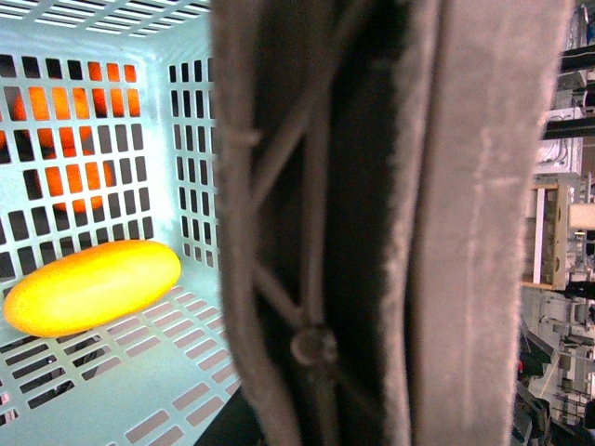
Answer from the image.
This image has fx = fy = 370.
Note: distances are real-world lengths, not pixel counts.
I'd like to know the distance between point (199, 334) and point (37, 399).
11.0 centimeters.
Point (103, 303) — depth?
27.6 centimeters.
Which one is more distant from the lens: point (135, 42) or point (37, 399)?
Point (135, 42).
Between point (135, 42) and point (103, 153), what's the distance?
9.0 centimeters.
